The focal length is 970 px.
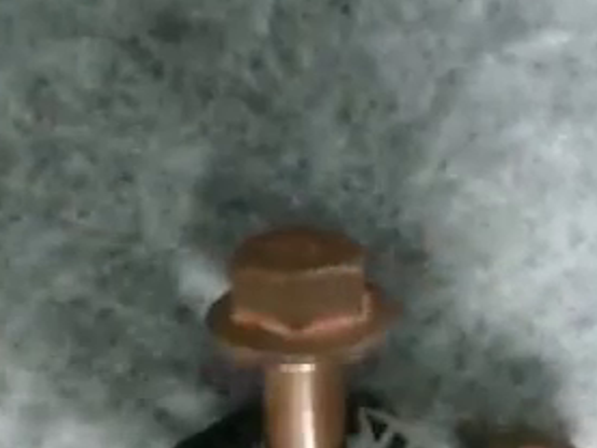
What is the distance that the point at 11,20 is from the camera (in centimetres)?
10.5

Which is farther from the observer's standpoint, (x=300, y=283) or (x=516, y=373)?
(x=516, y=373)

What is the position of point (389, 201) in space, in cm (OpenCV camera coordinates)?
(1.1, -0.3, 11.4)

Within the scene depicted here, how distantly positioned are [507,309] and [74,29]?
0.060m

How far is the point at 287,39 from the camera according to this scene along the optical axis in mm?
108

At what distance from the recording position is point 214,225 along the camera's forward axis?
113 mm

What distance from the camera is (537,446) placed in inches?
4.61

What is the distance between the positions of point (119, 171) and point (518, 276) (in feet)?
0.161

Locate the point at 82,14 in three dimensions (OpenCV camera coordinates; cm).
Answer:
(-2.3, -2.2, 10.6)

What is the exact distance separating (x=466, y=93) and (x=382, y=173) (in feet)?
0.043

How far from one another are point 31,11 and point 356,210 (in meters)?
0.042

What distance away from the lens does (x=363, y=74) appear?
110 mm

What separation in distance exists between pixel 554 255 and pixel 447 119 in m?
0.022

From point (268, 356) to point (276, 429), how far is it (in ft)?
0.039

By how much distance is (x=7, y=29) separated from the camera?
0.105m

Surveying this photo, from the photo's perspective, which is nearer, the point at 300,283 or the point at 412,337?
the point at 300,283

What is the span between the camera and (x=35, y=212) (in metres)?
0.110

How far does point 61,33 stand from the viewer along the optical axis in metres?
0.106

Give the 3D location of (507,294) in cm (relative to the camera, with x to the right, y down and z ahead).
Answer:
(2.6, 0.9, 11.8)

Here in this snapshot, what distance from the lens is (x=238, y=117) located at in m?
0.110
